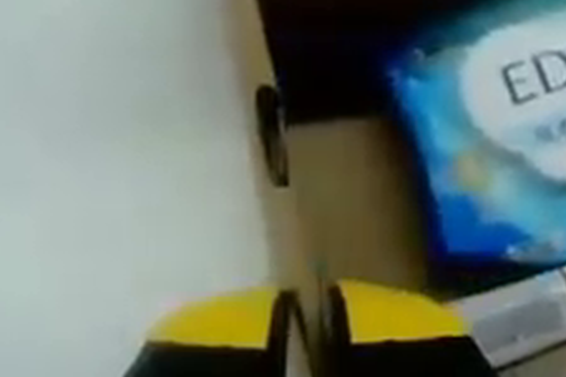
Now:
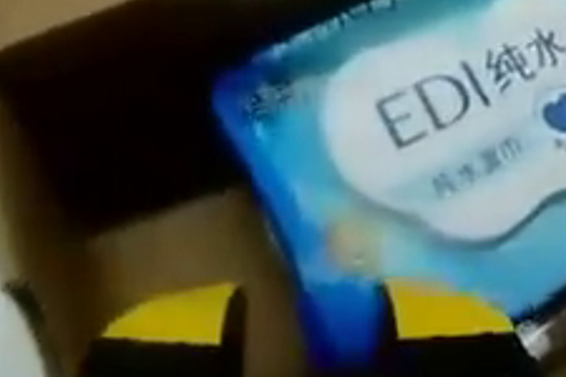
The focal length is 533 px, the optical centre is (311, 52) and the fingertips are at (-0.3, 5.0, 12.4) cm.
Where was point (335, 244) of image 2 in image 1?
[458, 167]
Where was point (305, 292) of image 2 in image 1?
[432, 198]
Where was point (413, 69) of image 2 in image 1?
[533, 44]
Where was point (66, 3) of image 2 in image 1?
out of view
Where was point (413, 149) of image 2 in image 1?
[526, 106]
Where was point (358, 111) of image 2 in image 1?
[487, 73]
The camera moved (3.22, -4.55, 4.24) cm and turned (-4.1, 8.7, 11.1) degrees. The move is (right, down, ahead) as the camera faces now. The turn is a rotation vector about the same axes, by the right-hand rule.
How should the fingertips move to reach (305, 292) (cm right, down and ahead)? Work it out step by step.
Same point in image 1: (432, 198)
Lens distortion: too large to triangulate
Depth by eye ≈ 13.8 cm
Right of the camera ≈ -0.2 cm
Down from the camera ≈ 6.7 cm
Offset = (right, down, depth) − fingertips = (-0.2, 6.7, 13.8) − (-0.3, 5.0, 12.4) = (0.1, 1.7, 1.4) cm
If I closed now, would that point be between the fingertips? maybe
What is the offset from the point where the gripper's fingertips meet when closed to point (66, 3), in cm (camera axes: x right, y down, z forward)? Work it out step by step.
Same point in image 1: out of view, so can't triangulate
Depth by eye ≈ 14.1 cm
Right of the camera ≈ -7.0 cm
Down from the camera ≈ -1.4 cm
Offset = (right, down, depth) − fingertips = (-7.0, -1.4, 14.1) − (-0.3, 5.0, 12.4) = (-6.7, -6.4, 1.7) cm
If I closed now, would that point be between the fingertips? no
